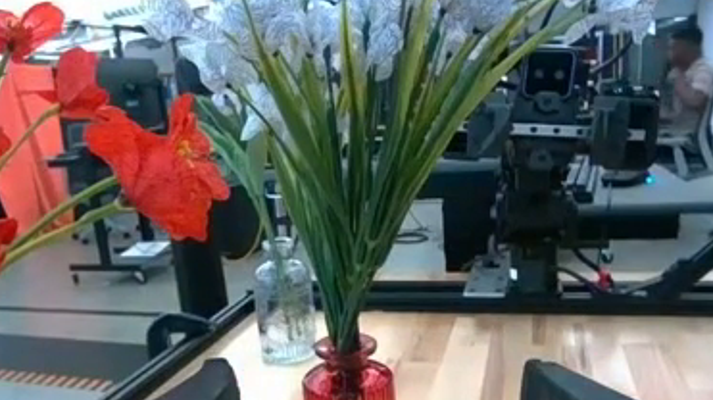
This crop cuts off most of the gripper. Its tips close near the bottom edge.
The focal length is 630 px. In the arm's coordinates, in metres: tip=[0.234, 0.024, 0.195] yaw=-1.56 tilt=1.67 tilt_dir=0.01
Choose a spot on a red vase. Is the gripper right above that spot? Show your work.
Red vase: at (348, 383)
Going straight down, the gripper lands: below the picture
Error right in the picture ~ -0.006 m
Error up in the picture ~ 0.218 m
Picture right, in the arm's axes = (cos(yaw), sin(yaw)) = (cos(-1.56), sin(-1.56)) = (0.011, -1.000)
Picture up, in the arm's axes = (-sin(yaw), cos(yaw)) = (1.000, 0.011)
Move = error right * picture right + error up * picture up = -0.006 * (0.011, -1.000) + 0.218 * (1.000, 0.011) = (0.218, 0.008) m
New position = tip + move = (0.234, 0.024) + (0.218, 0.008) = (0.452, 0.032) m
Length of the move = sqrt(0.218**2 + 0.008**2) = 0.218 m
Lined up (within 0.02 m)? 0.218 >= 0.02, so no
